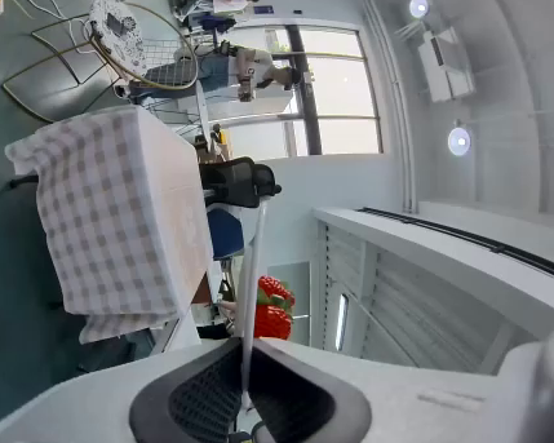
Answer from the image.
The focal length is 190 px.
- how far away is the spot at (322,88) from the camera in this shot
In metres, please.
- 4.393 metres.
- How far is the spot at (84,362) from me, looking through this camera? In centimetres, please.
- 47.2 centimetres.
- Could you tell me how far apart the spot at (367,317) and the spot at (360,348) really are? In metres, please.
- 0.678 metres.
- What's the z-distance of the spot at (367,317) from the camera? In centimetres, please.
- 297.7 centimetres.
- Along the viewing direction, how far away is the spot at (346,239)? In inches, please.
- 144.6 inches.
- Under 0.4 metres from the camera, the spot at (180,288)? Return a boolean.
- False
